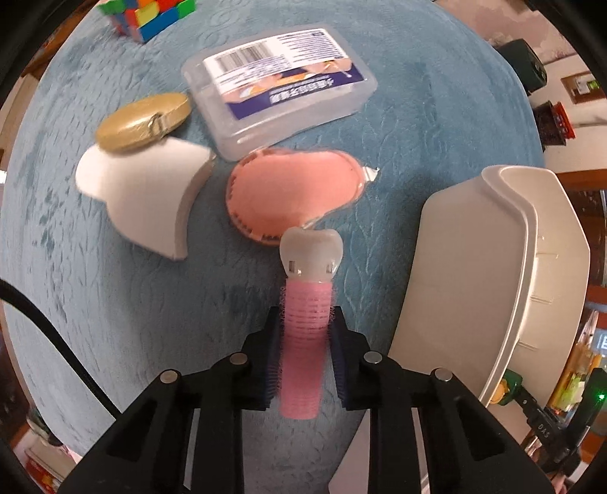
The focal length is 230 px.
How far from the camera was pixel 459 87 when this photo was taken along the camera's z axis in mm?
133

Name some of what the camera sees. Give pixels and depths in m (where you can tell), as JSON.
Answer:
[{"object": "label", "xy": [281, 84]}, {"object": "white tooth-shaped cap", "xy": [312, 250], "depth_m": 0.091}, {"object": "blue cloth", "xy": [95, 304]}, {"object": "pink hair roller", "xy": [307, 300], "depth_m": 0.094}, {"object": "gold oval case", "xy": [144, 121]}, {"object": "colour cube", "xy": [148, 15]}]

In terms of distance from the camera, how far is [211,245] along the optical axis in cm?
10.7

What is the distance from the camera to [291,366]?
0.096 meters

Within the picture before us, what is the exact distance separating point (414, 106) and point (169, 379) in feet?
0.660

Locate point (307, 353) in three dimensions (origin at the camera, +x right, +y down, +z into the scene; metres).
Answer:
(0.001, 0.043, 0.095)

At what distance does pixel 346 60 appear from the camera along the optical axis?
10.4 cm

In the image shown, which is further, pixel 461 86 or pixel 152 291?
pixel 461 86

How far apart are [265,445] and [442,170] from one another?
0.226m

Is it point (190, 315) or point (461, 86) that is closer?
point (190, 315)

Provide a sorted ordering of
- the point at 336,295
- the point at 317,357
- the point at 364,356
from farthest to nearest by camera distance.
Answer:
the point at 336,295 → the point at 317,357 → the point at 364,356

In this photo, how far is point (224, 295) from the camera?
0.360 ft

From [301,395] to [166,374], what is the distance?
2.43 inches

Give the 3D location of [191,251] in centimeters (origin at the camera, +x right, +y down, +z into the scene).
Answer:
(-5.5, -0.1, 10.5)

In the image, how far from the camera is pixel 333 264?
94 mm

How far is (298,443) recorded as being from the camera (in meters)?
0.127

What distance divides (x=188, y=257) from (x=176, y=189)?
35 millimetres

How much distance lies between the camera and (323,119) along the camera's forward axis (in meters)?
0.115
